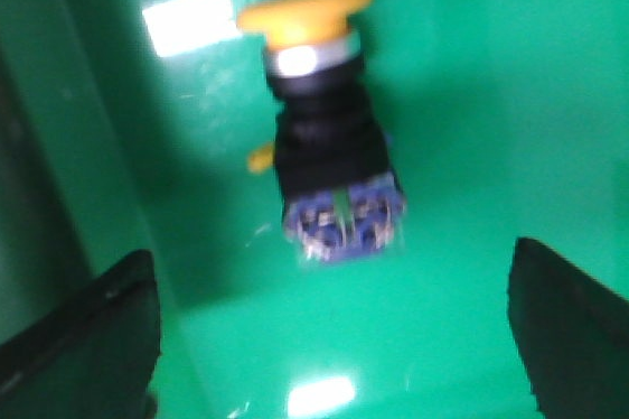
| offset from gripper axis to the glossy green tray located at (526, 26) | 2.4 in to the right / 1.7 in up. |
